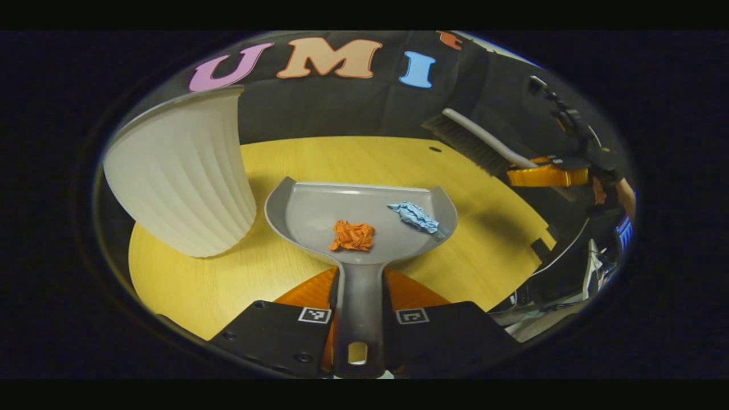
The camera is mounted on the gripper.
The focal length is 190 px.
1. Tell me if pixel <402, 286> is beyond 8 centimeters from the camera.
Yes.
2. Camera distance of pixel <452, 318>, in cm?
Roughly 6.1 centimeters.
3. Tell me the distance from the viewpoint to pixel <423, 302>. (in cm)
Roughly 8.7 centimeters.
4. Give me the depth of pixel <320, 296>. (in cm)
Roughly 9.4 centimeters.
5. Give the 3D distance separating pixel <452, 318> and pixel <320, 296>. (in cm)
Roughly 7.5 centimeters.
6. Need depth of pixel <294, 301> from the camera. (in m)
Roughly 0.085 meters.
